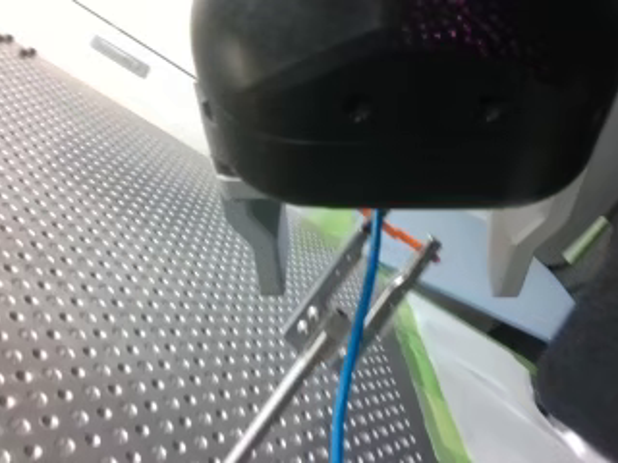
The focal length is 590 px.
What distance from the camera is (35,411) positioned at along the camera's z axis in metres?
0.265

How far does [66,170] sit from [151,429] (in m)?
0.296

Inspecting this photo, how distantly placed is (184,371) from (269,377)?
0.071 meters

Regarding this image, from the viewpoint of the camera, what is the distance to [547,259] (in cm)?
136.8

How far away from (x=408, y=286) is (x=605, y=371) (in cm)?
70.3

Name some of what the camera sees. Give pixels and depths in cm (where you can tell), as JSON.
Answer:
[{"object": "blue cable", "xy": [346, 377]}, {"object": "forked clip", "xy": [323, 301], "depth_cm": 22.0}]

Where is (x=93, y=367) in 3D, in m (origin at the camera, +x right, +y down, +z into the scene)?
(-0.112, 0.071, 0.313)

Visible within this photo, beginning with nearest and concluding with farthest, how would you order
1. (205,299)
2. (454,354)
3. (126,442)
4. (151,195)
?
(126,442) → (205,299) → (151,195) → (454,354)

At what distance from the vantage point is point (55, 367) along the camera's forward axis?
29.7cm

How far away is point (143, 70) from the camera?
1221 millimetres

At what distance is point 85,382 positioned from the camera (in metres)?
0.299

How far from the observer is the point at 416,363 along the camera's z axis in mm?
603

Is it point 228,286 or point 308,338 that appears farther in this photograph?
point 228,286

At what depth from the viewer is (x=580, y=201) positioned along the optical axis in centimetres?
133.5

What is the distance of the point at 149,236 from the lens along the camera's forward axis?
49.9 cm

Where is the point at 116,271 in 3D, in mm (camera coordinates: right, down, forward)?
(-132, 28, 415)

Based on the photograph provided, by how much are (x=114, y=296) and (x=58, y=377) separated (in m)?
0.096

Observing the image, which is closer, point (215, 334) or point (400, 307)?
point (215, 334)
